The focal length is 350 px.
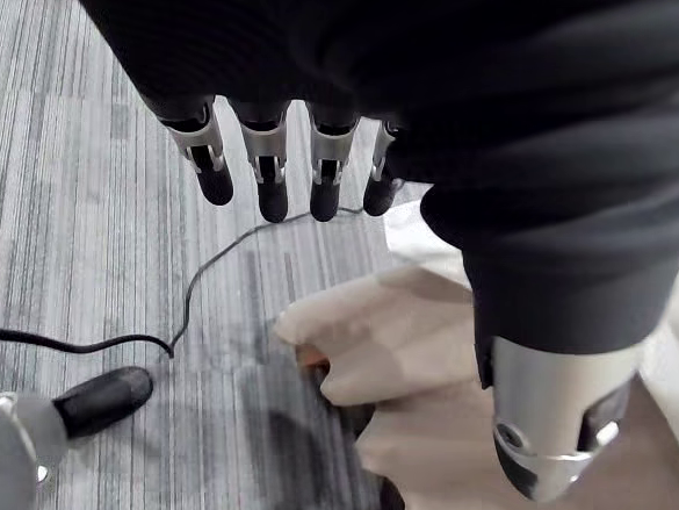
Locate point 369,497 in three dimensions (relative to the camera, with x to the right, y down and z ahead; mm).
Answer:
(49, 395, 567)

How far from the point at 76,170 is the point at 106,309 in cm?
24.3

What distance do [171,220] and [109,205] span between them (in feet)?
0.314

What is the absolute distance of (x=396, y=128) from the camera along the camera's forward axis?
0.067 meters

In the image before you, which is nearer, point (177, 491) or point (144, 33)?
point (144, 33)

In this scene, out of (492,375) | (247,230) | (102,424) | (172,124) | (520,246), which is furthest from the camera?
(247,230)

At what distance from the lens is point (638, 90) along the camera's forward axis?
0.042m

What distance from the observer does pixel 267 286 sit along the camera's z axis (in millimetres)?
628

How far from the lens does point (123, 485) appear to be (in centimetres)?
48.1

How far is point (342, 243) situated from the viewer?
0.707 m

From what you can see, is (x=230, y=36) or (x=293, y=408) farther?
(x=293, y=408)

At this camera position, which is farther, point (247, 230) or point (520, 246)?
point (247, 230)

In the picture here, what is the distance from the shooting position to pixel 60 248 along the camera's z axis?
0.551m

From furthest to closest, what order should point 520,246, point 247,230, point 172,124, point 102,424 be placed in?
point 247,230, point 102,424, point 172,124, point 520,246

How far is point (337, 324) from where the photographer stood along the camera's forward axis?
1.620ft

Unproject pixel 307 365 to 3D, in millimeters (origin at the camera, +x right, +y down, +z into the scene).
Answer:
(-56, 190, 602)

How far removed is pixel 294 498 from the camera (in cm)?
53.5

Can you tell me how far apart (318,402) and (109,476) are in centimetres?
30.5

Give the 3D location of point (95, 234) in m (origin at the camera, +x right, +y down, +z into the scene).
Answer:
(-0.393, -0.033, 0.572)

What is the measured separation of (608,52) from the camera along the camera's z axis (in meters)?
0.040

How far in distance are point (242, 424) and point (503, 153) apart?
1.959 ft

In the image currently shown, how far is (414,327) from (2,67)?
0.799 m

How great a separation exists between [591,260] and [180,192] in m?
0.676
